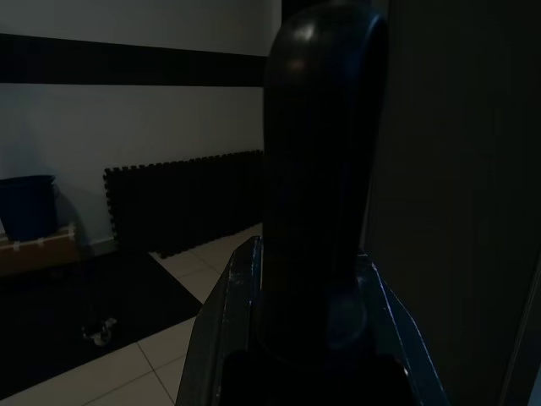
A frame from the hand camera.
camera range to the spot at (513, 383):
79 cm
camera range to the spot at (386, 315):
7 cm
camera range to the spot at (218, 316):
7 cm
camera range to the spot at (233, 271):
8 cm
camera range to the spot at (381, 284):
8 cm
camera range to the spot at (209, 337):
6 cm
